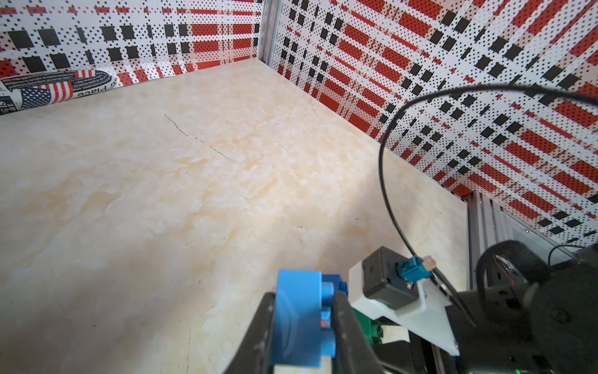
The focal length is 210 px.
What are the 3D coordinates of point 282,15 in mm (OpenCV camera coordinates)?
(-56, -460, 610)

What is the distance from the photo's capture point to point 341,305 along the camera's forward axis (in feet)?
0.26

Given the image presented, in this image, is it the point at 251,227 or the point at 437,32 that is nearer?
the point at 251,227

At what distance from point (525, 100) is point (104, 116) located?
2.632 ft

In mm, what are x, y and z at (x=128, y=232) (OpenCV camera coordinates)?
(-211, 54, 254)

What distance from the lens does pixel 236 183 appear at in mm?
346

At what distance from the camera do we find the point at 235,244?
286mm

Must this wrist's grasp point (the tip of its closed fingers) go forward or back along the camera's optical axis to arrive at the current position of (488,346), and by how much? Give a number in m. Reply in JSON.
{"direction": "forward", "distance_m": 0.066}

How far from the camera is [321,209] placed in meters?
0.37

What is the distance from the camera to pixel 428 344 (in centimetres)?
18.0

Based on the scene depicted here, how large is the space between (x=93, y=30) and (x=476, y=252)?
2.629ft

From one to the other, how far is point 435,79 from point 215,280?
0.60 m

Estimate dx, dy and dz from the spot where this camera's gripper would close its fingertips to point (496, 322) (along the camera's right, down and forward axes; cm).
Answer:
(15.2, 5.0, 6.8)

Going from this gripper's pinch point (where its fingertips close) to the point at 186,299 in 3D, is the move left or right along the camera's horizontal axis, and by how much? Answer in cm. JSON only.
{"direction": "left", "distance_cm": 12.9}

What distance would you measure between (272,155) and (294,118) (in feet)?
0.47

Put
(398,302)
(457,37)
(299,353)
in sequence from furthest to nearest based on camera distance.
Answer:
(457,37) → (398,302) → (299,353)

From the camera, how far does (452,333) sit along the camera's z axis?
171mm

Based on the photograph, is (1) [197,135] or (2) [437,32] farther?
(2) [437,32]

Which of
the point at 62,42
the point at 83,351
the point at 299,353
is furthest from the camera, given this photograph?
the point at 62,42

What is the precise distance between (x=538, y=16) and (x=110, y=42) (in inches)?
30.55

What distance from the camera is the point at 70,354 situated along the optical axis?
0.602 ft

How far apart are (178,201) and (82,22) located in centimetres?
32.3

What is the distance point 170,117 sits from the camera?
0.39 metres

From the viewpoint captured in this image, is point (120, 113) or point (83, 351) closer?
point (83, 351)

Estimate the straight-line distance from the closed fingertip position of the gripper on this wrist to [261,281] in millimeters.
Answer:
193

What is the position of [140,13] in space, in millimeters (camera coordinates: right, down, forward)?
(-301, -297, 389)

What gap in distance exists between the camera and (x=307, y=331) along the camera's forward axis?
7.2 cm
